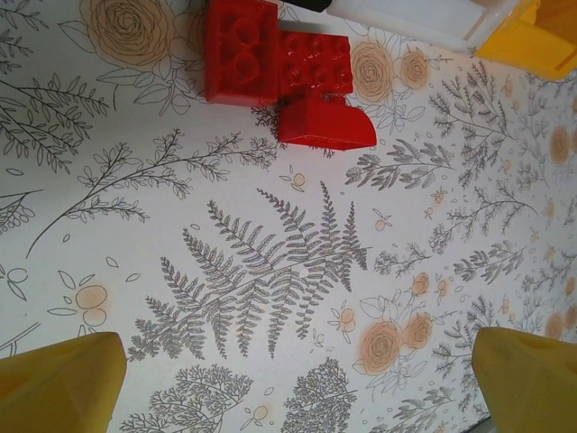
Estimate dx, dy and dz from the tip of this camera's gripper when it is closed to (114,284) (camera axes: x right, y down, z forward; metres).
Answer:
(-0.087, -0.002, 0.075)

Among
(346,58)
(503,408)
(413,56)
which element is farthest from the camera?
(413,56)

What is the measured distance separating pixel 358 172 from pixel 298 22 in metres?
0.10

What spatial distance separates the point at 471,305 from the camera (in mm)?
309

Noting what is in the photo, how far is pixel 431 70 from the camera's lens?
26.2cm

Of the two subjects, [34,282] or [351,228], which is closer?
[34,282]

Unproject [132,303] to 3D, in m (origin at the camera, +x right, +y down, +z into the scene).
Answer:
(-0.079, 0.043, 0.173)

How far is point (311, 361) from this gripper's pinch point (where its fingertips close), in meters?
0.15

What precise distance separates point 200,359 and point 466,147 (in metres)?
0.26

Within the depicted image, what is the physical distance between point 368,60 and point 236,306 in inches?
7.01

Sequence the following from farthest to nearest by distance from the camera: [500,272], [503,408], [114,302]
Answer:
[500,272] → [114,302] → [503,408]

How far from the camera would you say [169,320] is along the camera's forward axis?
182 mm

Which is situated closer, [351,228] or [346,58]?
[346,58]

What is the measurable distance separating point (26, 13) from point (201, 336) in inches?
6.62

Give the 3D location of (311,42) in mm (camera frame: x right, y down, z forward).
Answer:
(11, -93, 186)

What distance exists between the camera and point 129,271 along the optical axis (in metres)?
0.17

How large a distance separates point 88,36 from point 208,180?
83 millimetres

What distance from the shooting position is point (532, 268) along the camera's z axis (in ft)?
1.17

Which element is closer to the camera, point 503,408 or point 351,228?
point 503,408

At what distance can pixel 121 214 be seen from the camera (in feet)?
0.55

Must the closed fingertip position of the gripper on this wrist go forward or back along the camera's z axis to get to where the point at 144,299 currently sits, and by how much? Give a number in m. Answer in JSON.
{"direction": "forward", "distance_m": 0.082}

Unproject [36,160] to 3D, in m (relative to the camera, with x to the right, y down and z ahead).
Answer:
(-0.110, -0.024, 0.150)

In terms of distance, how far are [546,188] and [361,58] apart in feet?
0.86

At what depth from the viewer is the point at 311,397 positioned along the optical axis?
0.23 meters

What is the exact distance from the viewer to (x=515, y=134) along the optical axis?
1.055 feet

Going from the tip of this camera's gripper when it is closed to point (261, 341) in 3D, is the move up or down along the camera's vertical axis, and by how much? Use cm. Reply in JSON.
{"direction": "down", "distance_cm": 4.0}

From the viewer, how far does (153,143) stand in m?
0.17
